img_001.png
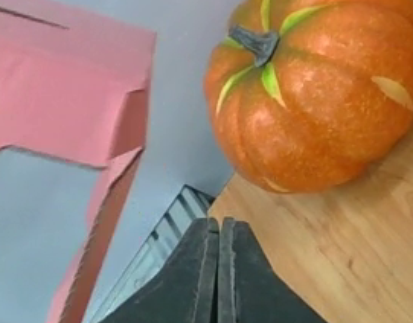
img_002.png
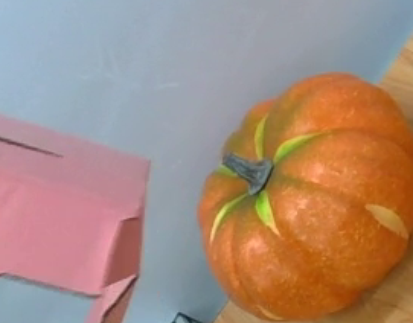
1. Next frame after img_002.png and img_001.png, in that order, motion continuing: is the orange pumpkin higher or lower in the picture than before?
higher
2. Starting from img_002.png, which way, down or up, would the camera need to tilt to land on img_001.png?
down
